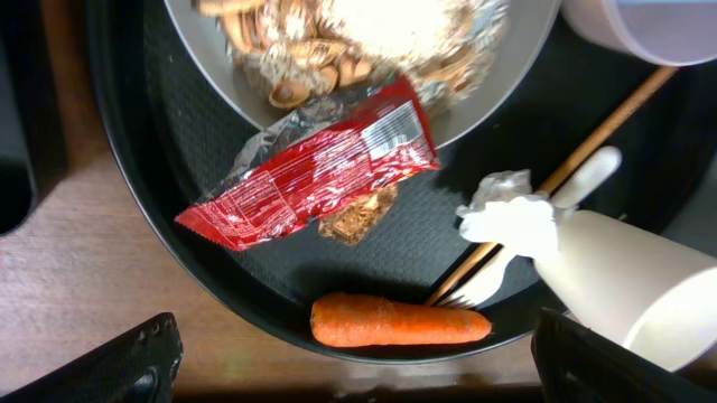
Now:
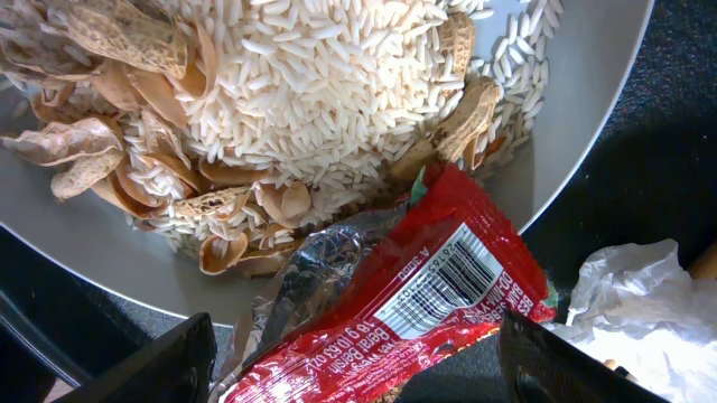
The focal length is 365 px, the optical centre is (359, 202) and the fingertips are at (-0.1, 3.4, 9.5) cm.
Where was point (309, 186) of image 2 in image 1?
[371, 65]
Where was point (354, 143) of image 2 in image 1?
[403, 51]
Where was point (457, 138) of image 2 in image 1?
[451, 69]
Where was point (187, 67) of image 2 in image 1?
out of view
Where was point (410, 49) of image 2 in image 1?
[446, 13]
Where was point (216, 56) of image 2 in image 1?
out of view
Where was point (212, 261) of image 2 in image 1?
[279, 97]
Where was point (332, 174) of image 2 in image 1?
[385, 63]
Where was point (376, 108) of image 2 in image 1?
[422, 35]
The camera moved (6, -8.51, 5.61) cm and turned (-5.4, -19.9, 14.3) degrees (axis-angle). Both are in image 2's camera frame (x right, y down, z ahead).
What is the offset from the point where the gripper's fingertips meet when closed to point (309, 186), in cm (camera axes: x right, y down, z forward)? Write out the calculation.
Match in image 1: (371, 65)
Lens distortion: small
With the camera's turn undone = (371, 65) rotated by (5.4, 19.9, -14.3) degrees = (463, -1)
Disparity in y = -1 - 186 = -187 px
Pixels from centre = -1 - 202 = -203 px
Depth = (focal length × move down - pixels from centre × move ahead) / disparity = (365 × (-8.51) - (-203) × 5.61) / (-187) = (-3106.15 - (-1138.83)) / (-187) = -1967.32 / (-187) = 10.5 cm
Right of the camera = (x - centre x) × depth / focal length = (309 - 359) × 10.5 / 365 = -1.4 cm
Down from the camera = (y - centre y) × depth / focal length = (186 - 202) × 10.5 / 365 = -0.5 cm
From the fingertips = (right, down, depth) - fingertips = (-1.4, -0.5, 10.5) - (-0.1, 3.4, 9.5) = (-1.3, -3.9, 1.0) cm
Would the fingertips close on that exact spot? no
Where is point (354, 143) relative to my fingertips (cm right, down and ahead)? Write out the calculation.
Match in image 1: (403, 51)
Lens distortion: small
With the camera's turn undone = (403, 51) rotated by (5.4, 19.9, -14.3) degrees = (496, -32)
Disparity in y = -32 - 143 = -175 px
Pixels from centre = -32 - 202 = -234 px
Depth = (focal length × move down - pixels from centre × move ahead) / disparity = (365 × (-8.51) - (-234) × 5.61) / (-175) = (-3106.15 - (-1312.74)) / (-175) = -1793.41 / (-175) = 10.2 cm
Right of the camera = (x - centre x) × depth / focal length = (354 - 359) × 10.2 / 365 = -0.1 cm
Down from the camera = (y - centre y) × depth / focal length = (143 - 202) × 10.2 / 365 = -1.6 cm
From the fingertips = (right, down, depth) - fingertips = (-0.1, -1.6, 10.2) - (-0.1, 3.4, 9.5) = (0.0, -5.0, 0.7) cm
Would the fingertips close on that exact spot? no
